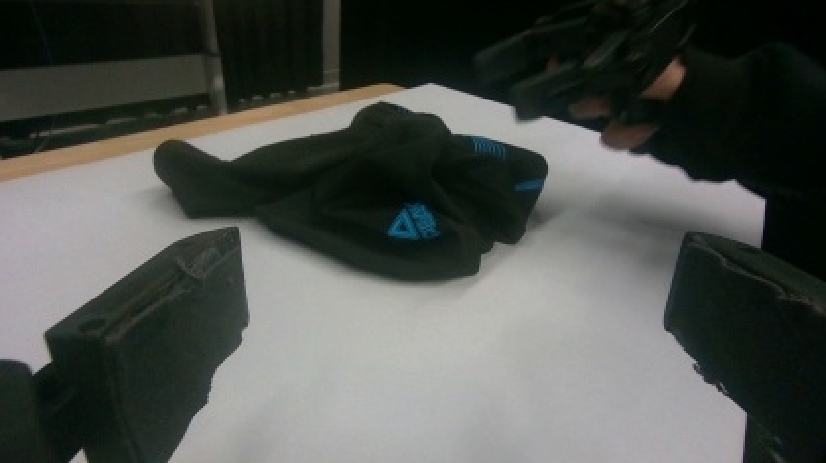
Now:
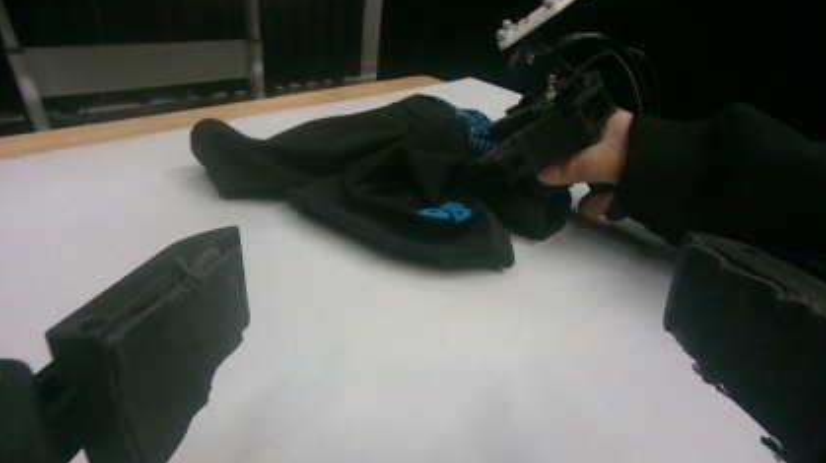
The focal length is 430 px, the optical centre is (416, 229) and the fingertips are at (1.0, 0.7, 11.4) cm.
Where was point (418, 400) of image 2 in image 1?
[406, 405]
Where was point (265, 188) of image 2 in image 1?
[232, 206]
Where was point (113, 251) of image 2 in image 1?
[80, 277]
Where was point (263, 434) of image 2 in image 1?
[258, 444]
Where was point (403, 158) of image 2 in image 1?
[370, 168]
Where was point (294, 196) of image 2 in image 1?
[263, 213]
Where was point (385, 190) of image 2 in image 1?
[354, 203]
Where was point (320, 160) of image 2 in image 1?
[286, 175]
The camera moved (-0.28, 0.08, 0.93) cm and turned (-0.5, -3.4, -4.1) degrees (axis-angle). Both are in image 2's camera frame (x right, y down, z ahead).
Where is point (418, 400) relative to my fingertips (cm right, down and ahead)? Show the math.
Same point in image 1: (406, 405)
Lens distortion: small
With the camera's turn undone = (406, 405) rotated by (0.5, 3.4, 4.1) degrees = (419, 400)
Disparity in x = 419 - 418 = 1 px, too small to triangulate
Estimated depth: about 19.8 cm
Right of the camera = (x - centre x) * depth / focal length = (418 - 416) * 19.8 / 430 = 0.1 cm
Down from the camera = (y - centre y) * depth / focal length = (400 - 229) * 19.8 / 430 = 7.9 cm
From the fingertips = (right, down, depth) - fingertips = (0.1, 7.9, 19.8) - (1.0, 0.7, 11.4) = (-0.9, 7.2, 8.4) cm
Would closing now pinch that exact spot? no
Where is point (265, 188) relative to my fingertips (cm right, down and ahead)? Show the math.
Same point in image 1: (232, 206)
Lens distortion: small
With the camera's turn undone = (232, 206) rotated by (0.5, 3.4, 4.1) degrees = (264, 191)
Disparity in y = 191 - 188 = 3 px, too small to triangulate
Estimated depth: about 32.0 cm
Right of the camera = (x - centre x) * depth / focal length = (265 - 416) * 32.0 / 430 = -11.2 cm
Down from the camera = (y - centre y) * depth / focal length = (188 - 229) * 32.0 / 430 = -3.1 cm
From the fingertips = (right, down, depth) - fingertips = (-11.2, -3.1, 32.0) - (1.0, 0.7, 11.4) = (-12.2, -3.8, 20.6) cm
Would closing now pinch that exact spot? no
